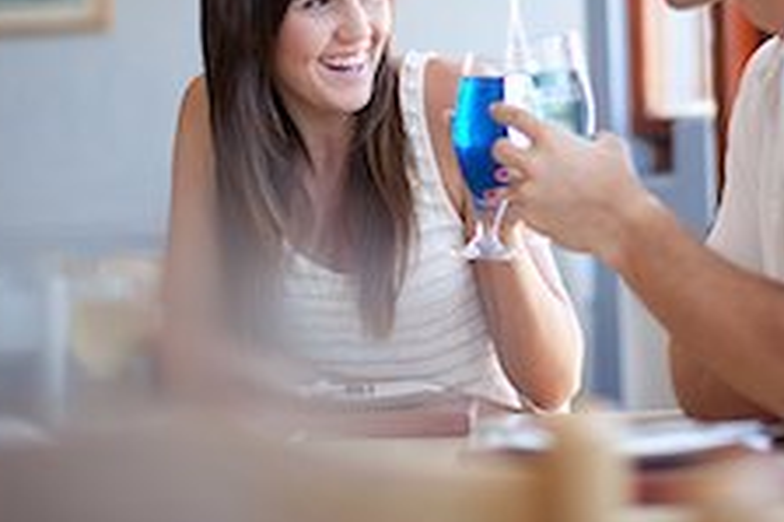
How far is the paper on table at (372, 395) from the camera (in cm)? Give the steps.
Edges: (298, 392), (444, 394)
True span ≈ 15.3 cm
Span in pixels = √((444 − 298)² + (394 − 392)²) = 146 px
Focal length ≈ 1890 px
Distance = focal length × true span / span in pixels = 1890 × 15.3 / 146 = 198.1 cm
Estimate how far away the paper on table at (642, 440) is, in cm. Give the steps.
Edges: (470, 438), (772, 448)
True span ≈ 20.3 cm
Span in pixels = √((772 − 470)² + (448 − 438)²) = 302 px
Distance = focal length × true span / span in pixels = 1890 × 20.3 / 302 = 127.0 cm
